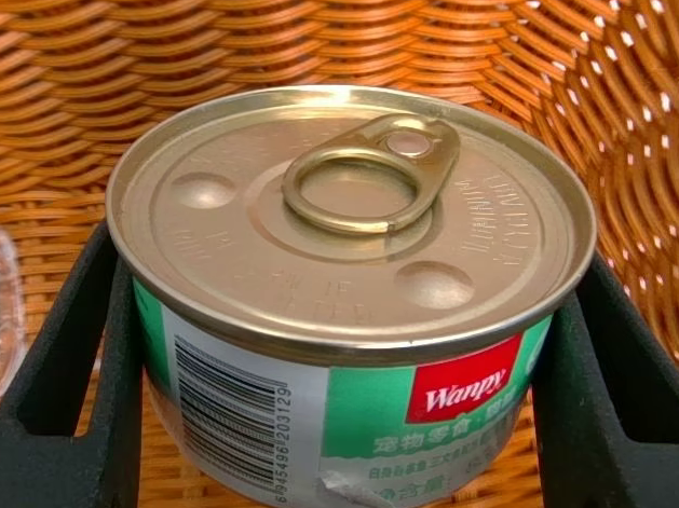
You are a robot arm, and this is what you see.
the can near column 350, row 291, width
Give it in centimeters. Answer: ~6.7 centimeters.
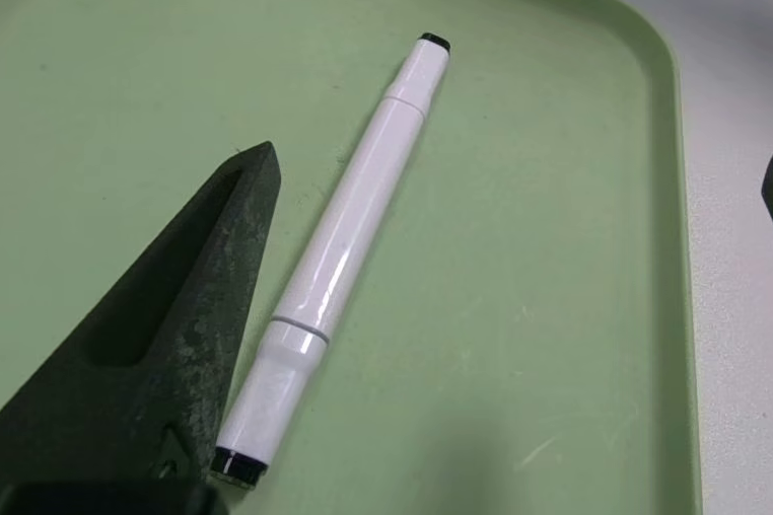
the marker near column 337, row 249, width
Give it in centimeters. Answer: ~1.6 centimeters.
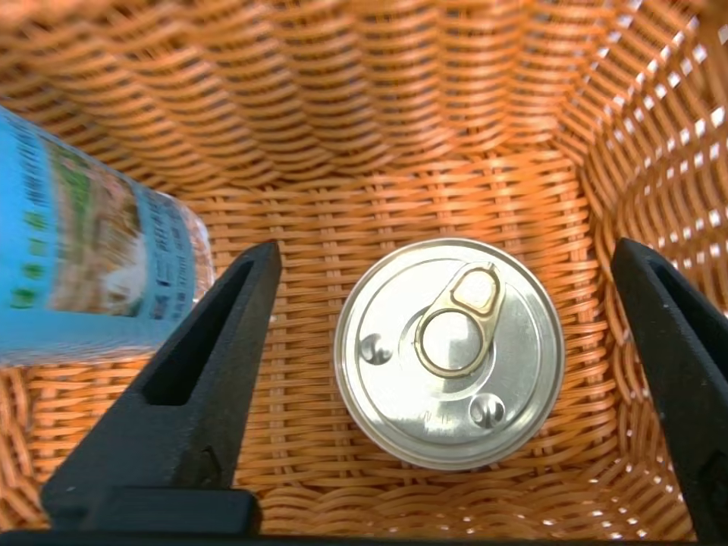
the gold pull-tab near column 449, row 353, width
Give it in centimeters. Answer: ~2.0 centimeters.
